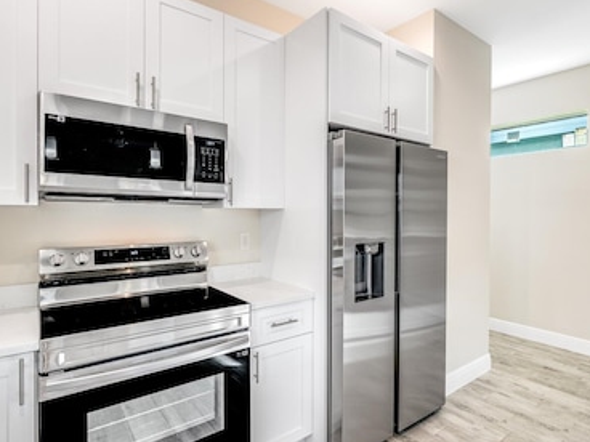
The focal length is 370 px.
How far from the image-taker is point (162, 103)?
2.05m

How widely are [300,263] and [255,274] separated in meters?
0.51

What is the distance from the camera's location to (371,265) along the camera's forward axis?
7.13ft

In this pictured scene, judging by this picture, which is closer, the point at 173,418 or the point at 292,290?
the point at 173,418

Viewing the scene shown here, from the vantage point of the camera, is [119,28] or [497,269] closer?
[119,28]

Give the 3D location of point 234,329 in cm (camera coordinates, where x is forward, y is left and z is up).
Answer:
(191, 26, -52)

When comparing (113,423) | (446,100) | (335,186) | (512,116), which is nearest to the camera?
(113,423)

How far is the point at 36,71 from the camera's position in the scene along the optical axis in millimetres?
1800

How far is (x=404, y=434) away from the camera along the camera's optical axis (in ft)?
7.81

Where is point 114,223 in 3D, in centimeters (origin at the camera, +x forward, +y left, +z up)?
(225, 96, 0)

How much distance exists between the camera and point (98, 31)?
6.23 ft

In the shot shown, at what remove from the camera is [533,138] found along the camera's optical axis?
3.69m

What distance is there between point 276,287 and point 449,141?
5.74 ft

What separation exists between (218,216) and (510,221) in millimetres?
3310

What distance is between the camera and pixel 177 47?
2080mm

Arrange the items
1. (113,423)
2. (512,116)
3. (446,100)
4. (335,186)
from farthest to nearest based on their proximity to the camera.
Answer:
(512,116) > (446,100) > (335,186) > (113,423)

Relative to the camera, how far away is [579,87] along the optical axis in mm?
3281

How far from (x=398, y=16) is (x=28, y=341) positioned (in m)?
2.95

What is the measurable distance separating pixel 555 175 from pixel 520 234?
0.76m

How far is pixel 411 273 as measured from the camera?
7.65ft

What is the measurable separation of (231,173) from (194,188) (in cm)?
26

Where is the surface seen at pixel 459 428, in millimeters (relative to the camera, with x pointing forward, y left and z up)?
(2382, -1124, -1389)

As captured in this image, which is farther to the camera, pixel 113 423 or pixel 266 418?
pixel 266 418
